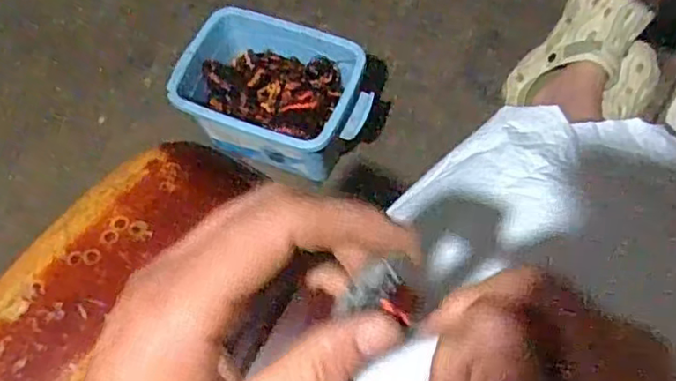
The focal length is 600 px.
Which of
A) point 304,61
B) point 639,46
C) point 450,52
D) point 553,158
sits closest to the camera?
point 553,158

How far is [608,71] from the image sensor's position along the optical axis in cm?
78.3

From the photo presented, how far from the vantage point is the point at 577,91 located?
772 millimetres

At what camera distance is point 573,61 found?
2.573 feet

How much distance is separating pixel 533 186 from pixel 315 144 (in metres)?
0.38

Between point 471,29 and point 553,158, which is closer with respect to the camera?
point 553,158

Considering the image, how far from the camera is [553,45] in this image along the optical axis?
0.82m

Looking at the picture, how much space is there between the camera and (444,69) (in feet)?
3.40

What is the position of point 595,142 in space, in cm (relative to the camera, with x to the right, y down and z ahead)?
(26.6, -5.0, 61.8)

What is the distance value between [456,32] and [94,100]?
2.093 ft

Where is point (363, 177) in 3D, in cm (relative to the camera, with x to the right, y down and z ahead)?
(4.3, -2.1, 101.7)

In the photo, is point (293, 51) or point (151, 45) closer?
point (293, 51)

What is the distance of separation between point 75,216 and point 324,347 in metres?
0.24

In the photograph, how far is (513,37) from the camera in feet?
3.32

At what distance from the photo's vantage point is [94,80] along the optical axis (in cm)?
106.0

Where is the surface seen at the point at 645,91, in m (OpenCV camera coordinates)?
(0.430, -0.139, 0.837)

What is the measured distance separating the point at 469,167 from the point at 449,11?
56.7cm

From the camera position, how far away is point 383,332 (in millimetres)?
188

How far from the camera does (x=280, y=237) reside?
17.2 centimetres

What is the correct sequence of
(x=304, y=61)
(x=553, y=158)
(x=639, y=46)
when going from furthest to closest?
(x=304, y=61) → (x=639, y=46) → (x=553, y=158)

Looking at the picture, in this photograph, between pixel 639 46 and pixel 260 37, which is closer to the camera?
pixel 639 46

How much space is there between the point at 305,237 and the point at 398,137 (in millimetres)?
854

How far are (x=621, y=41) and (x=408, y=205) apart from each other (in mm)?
422
